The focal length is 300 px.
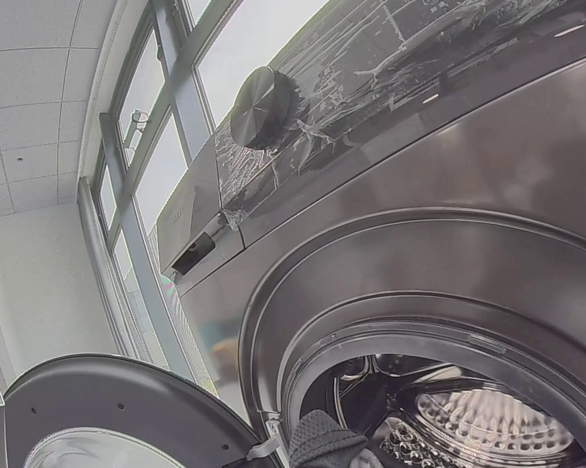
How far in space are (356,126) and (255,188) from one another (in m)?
0.098

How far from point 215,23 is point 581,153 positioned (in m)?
1.761

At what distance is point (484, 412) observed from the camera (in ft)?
1.248

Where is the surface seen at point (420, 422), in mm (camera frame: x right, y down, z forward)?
(235, 352, 464)

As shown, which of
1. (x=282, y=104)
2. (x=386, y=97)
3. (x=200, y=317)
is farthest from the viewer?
(x=200, y=317)

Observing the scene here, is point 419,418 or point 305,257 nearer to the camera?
point 305,257

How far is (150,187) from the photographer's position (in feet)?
7.531

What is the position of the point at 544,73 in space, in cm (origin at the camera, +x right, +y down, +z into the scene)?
(10.2, -7.4, 9.7)

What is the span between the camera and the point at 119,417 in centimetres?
28.3

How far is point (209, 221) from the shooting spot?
0.288 meters

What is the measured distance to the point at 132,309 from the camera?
3.257 metres

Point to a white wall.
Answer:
(44,271)

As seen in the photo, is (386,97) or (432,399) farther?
(432,399)

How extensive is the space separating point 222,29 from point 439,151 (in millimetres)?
1710

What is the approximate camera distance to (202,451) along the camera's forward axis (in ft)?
0.922

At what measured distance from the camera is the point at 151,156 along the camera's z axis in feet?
7.237

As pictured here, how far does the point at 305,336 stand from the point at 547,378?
0.181 metres

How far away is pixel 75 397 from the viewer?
0.282m
